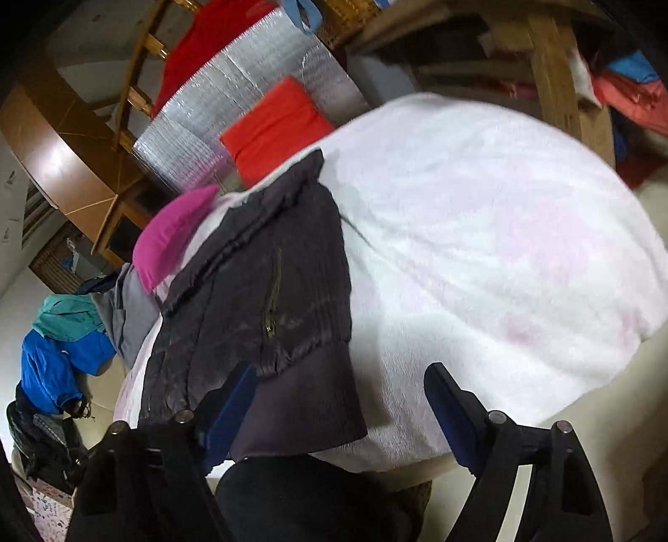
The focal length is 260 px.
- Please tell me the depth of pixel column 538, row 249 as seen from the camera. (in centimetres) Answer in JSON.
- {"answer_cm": 15.5}
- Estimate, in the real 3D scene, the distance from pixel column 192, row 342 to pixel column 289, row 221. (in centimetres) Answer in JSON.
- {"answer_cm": 23.0}
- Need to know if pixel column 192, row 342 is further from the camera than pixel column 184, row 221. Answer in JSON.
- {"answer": false}
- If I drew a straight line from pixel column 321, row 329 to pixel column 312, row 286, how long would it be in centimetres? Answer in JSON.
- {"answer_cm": 4.7}
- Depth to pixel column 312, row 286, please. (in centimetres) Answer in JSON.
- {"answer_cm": 23.4}
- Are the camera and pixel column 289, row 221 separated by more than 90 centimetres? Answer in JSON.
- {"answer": false}
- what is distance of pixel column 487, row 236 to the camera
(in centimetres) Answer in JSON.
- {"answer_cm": 18.9}
